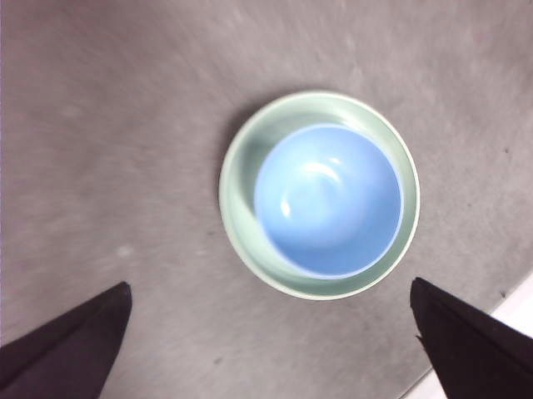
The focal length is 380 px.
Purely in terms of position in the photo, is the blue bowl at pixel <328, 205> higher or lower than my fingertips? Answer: higher
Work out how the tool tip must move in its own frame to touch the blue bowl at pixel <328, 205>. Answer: right by 2.2 in, down by 2.7 in, forward by 10.0 in
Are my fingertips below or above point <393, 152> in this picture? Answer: below
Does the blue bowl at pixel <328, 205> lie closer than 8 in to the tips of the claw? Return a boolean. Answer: false
